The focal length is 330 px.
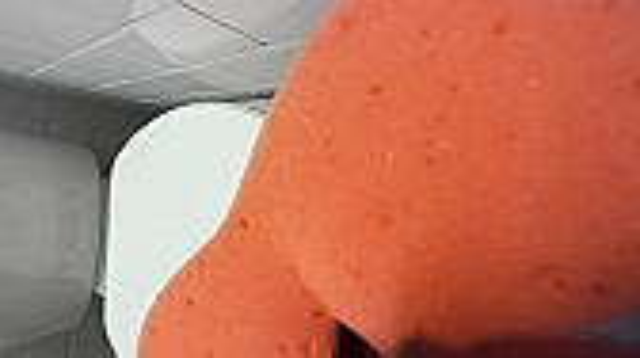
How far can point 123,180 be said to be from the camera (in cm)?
49.9

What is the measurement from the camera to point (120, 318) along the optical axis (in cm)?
46.2

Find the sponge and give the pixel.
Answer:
(459, 173)

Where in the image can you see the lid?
(180,211)

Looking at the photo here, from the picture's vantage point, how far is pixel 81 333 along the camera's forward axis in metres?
0.741
